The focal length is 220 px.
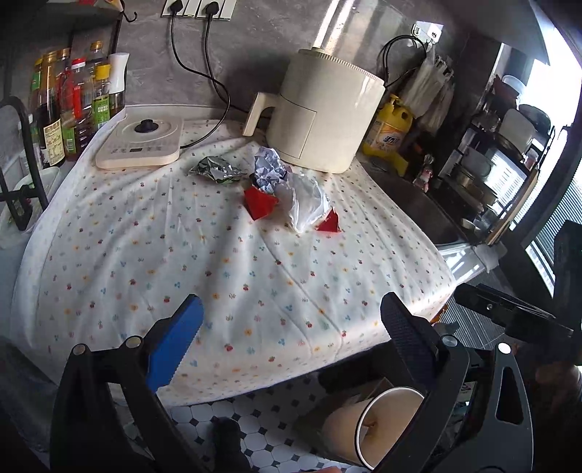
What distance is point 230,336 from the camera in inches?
7.55

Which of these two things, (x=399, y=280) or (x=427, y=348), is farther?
(x=399, y=280)

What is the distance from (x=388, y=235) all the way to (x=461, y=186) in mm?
468

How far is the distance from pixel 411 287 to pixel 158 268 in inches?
14.27

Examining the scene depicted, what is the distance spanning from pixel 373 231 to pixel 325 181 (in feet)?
0.485

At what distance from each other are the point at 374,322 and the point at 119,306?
295 mm

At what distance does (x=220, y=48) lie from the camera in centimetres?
40.0

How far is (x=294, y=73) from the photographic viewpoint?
1.216 feet

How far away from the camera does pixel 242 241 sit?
0.278 meters

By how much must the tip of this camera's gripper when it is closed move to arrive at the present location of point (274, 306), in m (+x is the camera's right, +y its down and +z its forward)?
(-0.017, 0.045, 0.104)

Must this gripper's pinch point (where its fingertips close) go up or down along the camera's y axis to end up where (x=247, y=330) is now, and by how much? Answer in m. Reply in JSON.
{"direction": "down", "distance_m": 0.061}

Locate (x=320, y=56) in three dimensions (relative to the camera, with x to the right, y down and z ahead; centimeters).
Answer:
(5.6, -32.8, 31.9)

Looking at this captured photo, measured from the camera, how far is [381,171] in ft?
2.212

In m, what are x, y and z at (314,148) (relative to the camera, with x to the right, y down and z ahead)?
(0.051, -0.176, 0.445)

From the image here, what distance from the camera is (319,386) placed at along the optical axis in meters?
0.968

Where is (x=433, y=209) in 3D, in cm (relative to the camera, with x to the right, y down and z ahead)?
(49.6, -8.0, 66.3)

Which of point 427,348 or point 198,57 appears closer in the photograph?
point 427,348

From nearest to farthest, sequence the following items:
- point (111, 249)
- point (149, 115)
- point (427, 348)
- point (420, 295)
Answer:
point (427, 348) → point (111, 249) → point (420, 295) → point (149, 115)

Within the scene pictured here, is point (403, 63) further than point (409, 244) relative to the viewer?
Yes

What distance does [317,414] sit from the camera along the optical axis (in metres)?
0.733

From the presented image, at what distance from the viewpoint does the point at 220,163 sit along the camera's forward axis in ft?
1.126

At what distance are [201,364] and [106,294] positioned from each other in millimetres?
125

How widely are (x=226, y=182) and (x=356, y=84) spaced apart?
1.011 ft

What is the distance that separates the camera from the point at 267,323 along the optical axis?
21.6 cm

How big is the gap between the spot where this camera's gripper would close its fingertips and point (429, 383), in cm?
9.2

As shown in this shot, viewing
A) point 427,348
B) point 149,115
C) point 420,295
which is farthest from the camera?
point 149,115

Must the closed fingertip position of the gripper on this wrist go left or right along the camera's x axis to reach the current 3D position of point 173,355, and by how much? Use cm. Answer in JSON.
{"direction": "left", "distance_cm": 4.8}
